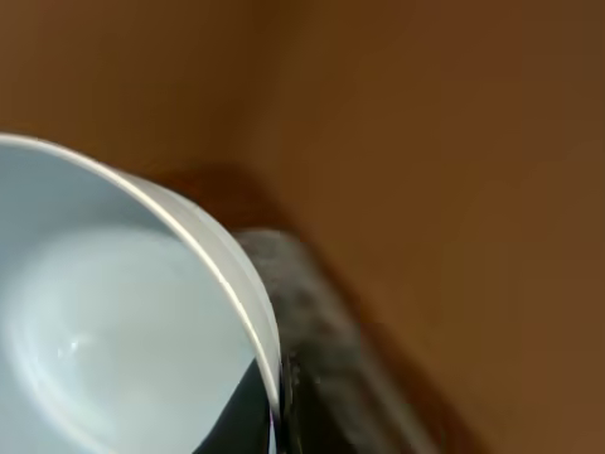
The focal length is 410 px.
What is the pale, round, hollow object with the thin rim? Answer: A bowl or cup
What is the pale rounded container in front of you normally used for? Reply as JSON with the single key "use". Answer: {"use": "holding food or drink"}
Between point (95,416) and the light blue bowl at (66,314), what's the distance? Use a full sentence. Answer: The distance separating point (95,416) and the light blue bowl at (66,314) is roughly 1.4 inches.
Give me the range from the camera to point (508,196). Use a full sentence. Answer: The camera sees point (508,196) at a depth of 13.9 inches.
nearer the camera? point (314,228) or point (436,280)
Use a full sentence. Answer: Of the two, point (314,228) and point (436,280), the one nearest the camera is point (436,280).
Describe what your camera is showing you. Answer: A pale, round container with a thin rim fills the lower left, seen very close up. Dark tips, probably those of the gripper, are at its edge near the bottom. Behind it is a blurry brown background with a greyish, out-of-focus shape.
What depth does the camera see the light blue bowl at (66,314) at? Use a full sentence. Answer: Measured from the camera, the light blue bowl at (66,314) is 5.2 inches away.
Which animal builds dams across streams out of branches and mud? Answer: The beaver
